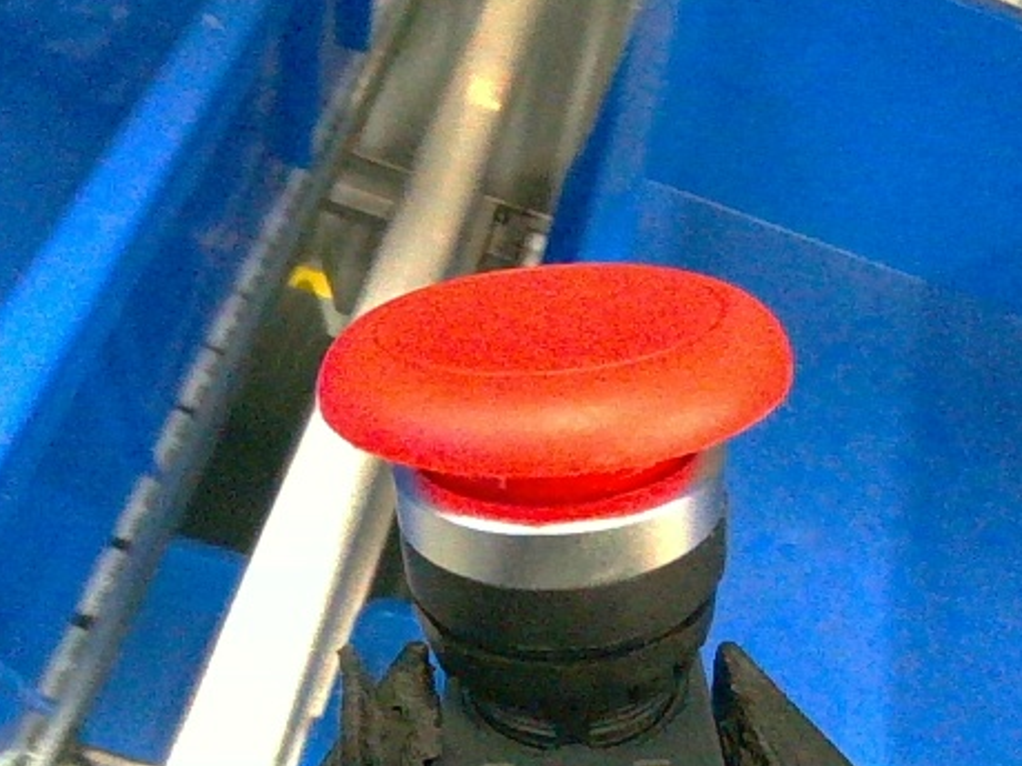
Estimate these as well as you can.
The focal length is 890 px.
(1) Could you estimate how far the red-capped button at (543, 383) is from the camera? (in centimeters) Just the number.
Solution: 6.7
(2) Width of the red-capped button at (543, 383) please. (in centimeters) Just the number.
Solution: 3.9
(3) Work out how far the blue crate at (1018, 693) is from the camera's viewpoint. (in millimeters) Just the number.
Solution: 431
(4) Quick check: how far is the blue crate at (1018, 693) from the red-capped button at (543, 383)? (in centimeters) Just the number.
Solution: 45.6
